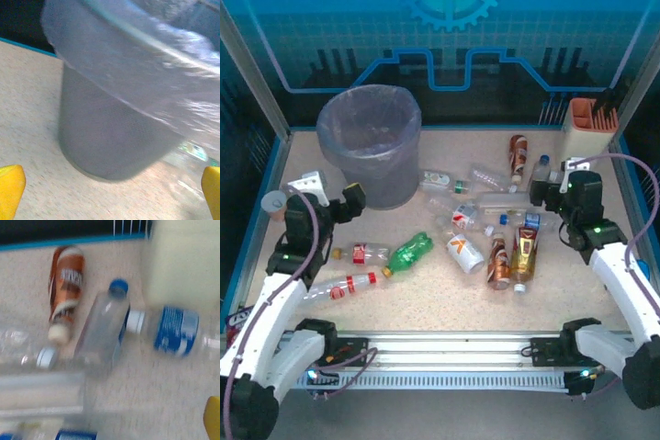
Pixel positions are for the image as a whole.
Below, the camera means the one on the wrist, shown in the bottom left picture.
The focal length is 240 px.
What translation, sideways and vertical only, points the jaws at the cream holder at (199, 242) in centimetres?
right by 12.5, up by 3.6

Quick one: fingertip distance to the brown bottle at (66, 290) in centimetres? Leave out the unit.
28.0

Relative to my fingertips, how far to the side is the blue cap at (119, 286) in centimetres?
right by 4.9

Please say if the blue-labelled bottle at (187, 334) is on the left or right of the tool.
right

